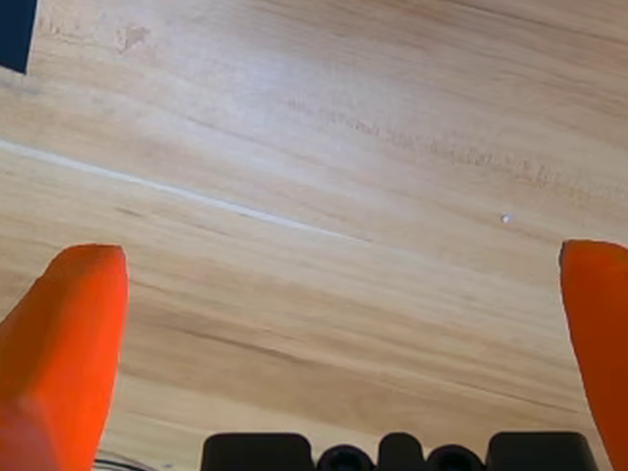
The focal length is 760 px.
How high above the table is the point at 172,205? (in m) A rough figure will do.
0.00 metres
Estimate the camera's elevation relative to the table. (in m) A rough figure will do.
0.27 metres
